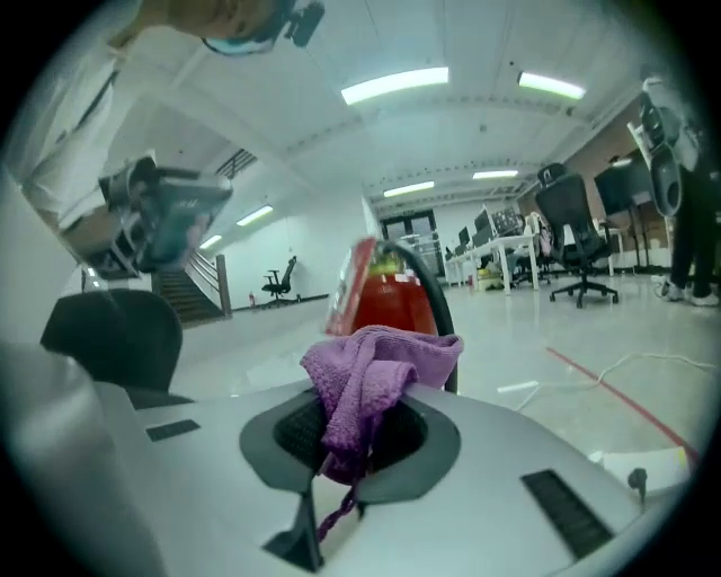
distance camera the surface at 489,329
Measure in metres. Somewhere near 0.942 metres.
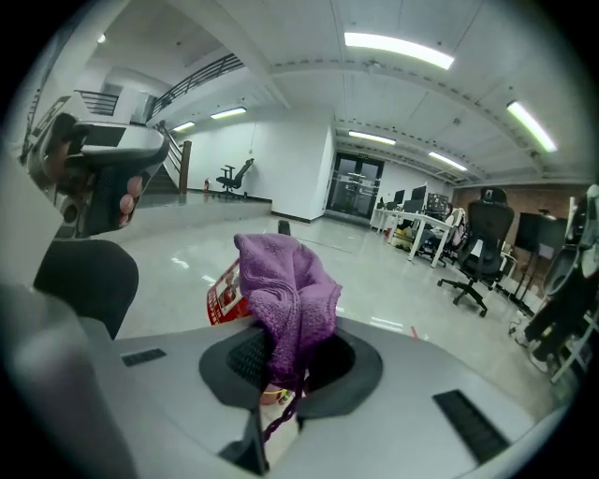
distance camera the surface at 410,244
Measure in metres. Somewhere near 2.538 metres.
